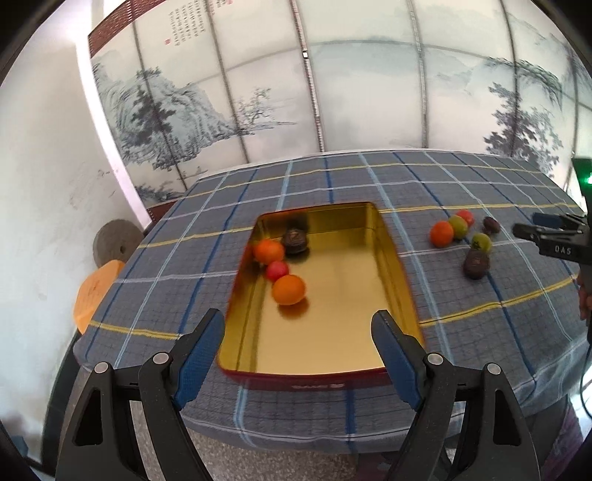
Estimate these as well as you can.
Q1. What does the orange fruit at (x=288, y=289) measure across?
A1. Approximately 0.039 meters

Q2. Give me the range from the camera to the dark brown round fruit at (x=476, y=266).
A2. Approximately 0.219 meters

